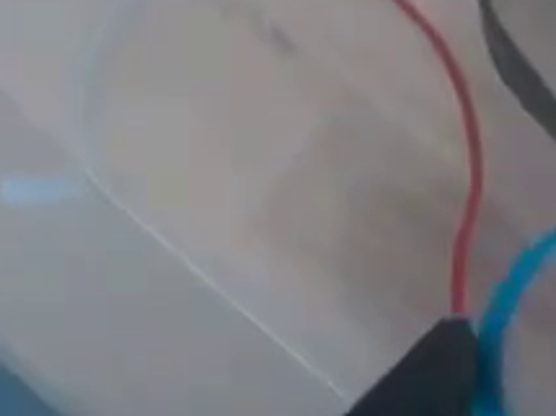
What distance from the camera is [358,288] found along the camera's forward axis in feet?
0.511

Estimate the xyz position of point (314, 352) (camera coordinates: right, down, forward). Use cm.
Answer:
(0.7, 2.7, 16.0)

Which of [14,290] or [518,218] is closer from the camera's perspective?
[518,218]

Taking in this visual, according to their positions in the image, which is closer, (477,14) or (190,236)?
(477,14)

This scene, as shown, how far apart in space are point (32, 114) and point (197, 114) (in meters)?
0.035

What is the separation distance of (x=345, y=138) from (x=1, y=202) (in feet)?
0.240

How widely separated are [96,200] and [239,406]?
0.049 m

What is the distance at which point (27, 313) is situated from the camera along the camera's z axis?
0.181 metres

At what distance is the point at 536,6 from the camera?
0.459ft

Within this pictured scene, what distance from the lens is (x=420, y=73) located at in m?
0.148

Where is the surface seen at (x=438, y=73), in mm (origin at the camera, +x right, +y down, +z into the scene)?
(28, -24, 147)

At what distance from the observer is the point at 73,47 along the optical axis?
173mm

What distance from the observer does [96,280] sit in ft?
0.575

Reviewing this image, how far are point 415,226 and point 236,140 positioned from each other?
3.7 cm

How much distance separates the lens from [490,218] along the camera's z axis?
145 mm

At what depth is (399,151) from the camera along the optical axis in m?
0.151
